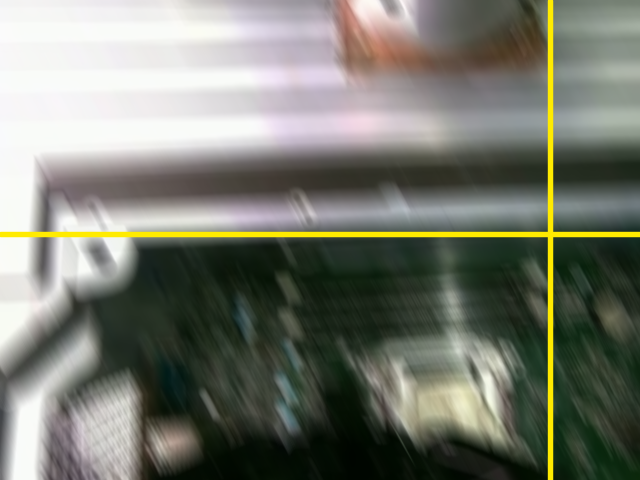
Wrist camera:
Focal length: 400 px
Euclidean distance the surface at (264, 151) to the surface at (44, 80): 0.166 m
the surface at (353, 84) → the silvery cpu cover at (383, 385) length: 0.211 m
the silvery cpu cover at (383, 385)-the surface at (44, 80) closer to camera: the silvery cpu cover at (383, 385)
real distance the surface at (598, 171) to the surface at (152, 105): 0.274 m
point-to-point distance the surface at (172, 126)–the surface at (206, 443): 0.207 m
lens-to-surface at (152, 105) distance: 0.281 m
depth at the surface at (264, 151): 0.280 m
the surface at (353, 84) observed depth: 0.293 m
